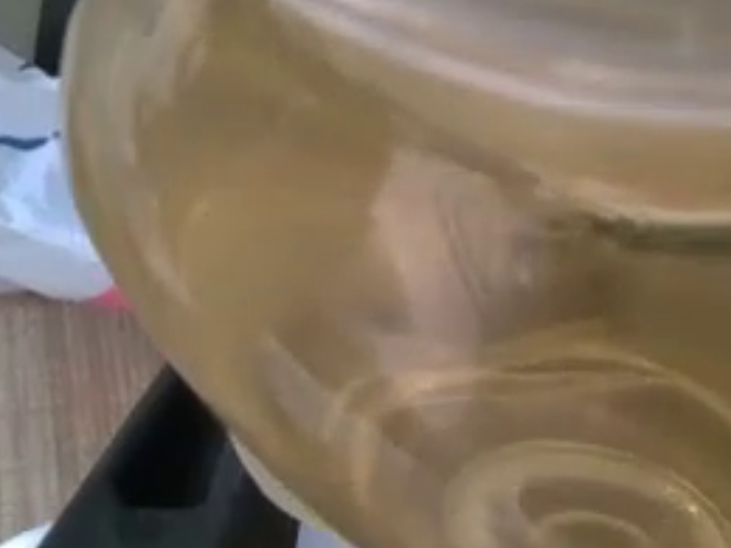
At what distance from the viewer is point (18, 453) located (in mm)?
226

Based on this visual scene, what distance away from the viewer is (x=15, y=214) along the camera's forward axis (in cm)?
20.8

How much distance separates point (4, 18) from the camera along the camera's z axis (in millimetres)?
296

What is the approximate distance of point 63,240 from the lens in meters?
0.208

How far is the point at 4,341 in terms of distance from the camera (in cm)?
24.1

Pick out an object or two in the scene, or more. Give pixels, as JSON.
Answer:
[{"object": "bottle", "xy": [673, 274]}]
